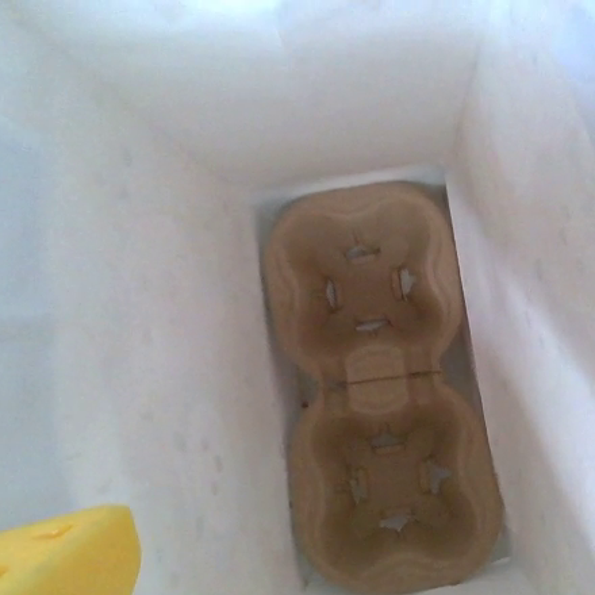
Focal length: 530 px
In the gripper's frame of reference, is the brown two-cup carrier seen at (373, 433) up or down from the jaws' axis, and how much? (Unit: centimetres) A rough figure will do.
down by 11
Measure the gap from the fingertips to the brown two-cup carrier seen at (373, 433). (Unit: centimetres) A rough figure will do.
21
